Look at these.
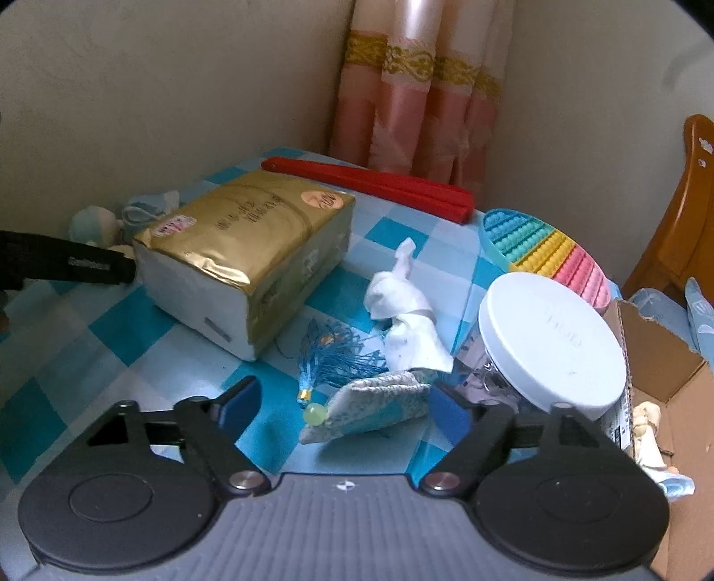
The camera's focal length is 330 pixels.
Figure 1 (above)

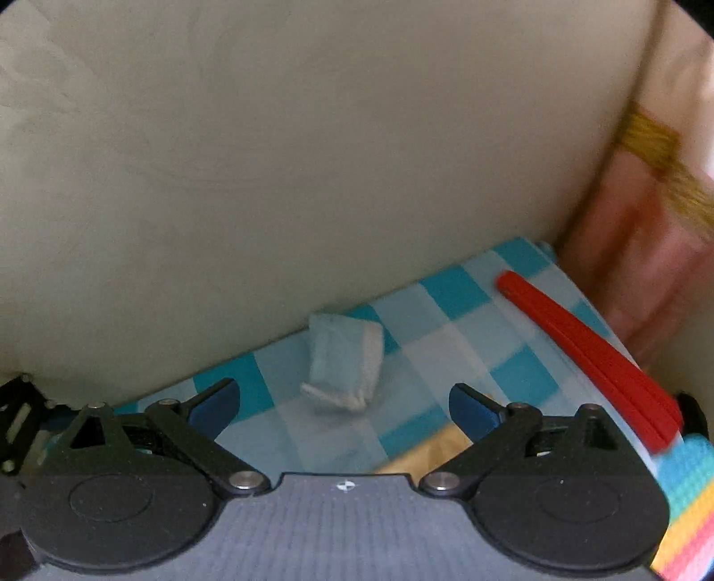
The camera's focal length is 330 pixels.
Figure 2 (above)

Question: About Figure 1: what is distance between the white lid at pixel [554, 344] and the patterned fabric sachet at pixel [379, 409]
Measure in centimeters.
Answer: 9.6 centimeters.

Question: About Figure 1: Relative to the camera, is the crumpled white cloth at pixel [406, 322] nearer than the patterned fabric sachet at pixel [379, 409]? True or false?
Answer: False.

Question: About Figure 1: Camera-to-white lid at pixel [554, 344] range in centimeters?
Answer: 14.7 centimeters.

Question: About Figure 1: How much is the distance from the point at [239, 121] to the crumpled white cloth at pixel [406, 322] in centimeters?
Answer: 37.1 centimeters.

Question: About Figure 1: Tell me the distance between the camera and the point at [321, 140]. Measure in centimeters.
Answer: 61.6 centimeters.

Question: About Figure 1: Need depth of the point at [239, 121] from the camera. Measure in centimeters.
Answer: 38.9 centimeters.

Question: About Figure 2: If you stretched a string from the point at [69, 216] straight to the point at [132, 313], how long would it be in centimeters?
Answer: 8.3 centimeters.

